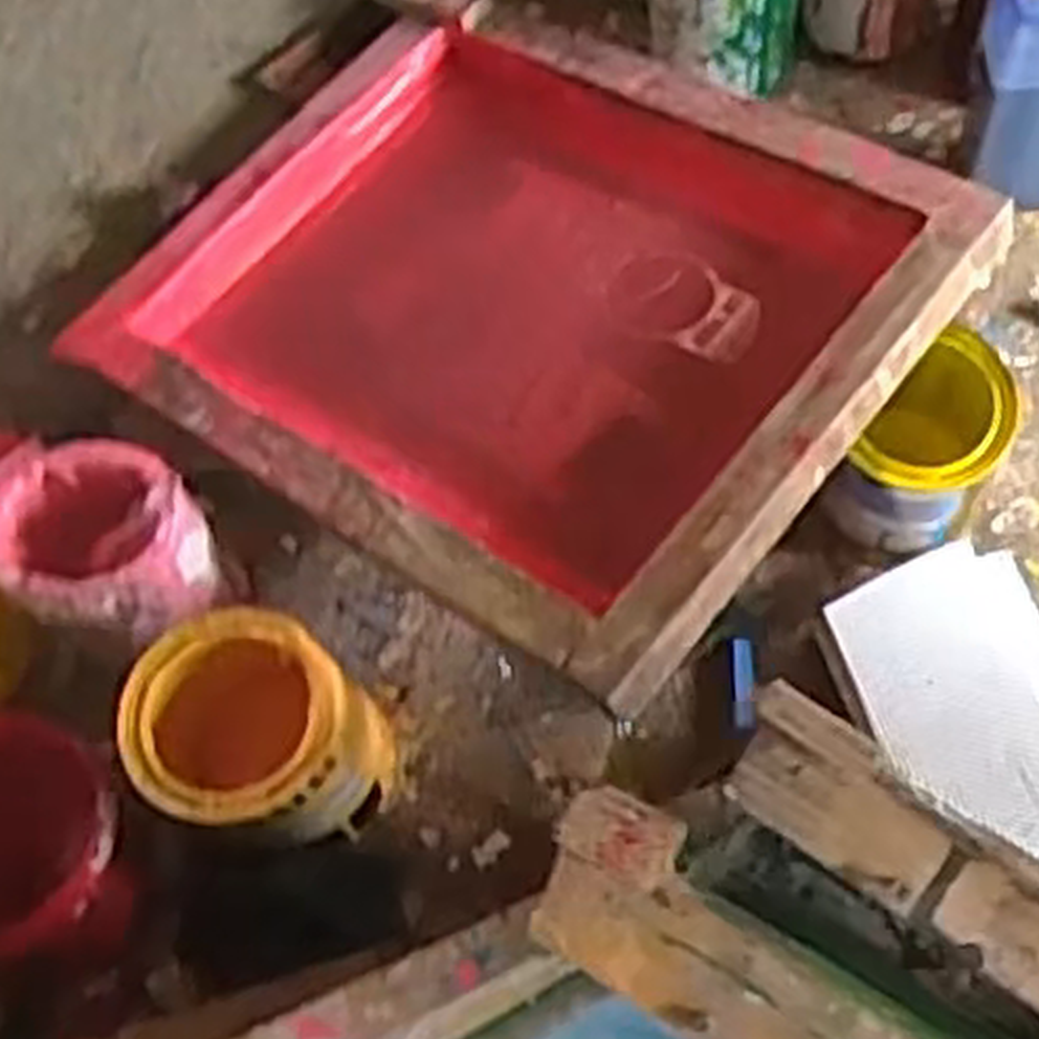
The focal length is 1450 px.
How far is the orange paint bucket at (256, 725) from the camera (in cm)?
80.1
